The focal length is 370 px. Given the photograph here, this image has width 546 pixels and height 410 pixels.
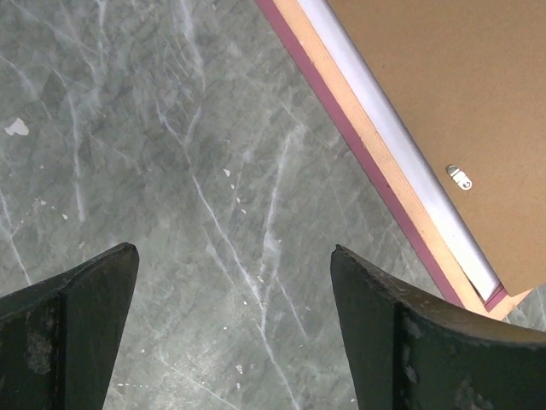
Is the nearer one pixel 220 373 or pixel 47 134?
pixel 47 134

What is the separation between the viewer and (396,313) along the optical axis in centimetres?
8.6

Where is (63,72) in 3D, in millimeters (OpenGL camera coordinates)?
(-134, 85, -225)

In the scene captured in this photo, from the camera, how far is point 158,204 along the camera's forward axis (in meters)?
0.247

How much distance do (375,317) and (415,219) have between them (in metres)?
0.211

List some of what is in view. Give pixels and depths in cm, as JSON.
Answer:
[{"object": "pale sheet", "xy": [398, 137], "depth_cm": 30.5}]

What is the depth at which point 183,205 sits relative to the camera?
252mm

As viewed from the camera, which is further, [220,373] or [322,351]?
[322,351]

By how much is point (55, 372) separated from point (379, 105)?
281mm

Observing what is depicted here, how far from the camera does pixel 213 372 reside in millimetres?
264

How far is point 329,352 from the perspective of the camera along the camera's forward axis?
293mm

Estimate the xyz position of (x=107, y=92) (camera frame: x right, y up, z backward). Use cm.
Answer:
(-10.9, 7.3, -23.4)

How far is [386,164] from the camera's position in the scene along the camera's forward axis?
0.281m

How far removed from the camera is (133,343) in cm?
24.4

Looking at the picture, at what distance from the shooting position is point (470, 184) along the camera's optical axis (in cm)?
30.4

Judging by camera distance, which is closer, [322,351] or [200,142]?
[200,142]

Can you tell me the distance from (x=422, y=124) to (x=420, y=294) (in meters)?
0.230

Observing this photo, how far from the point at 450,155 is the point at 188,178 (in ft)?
0.671
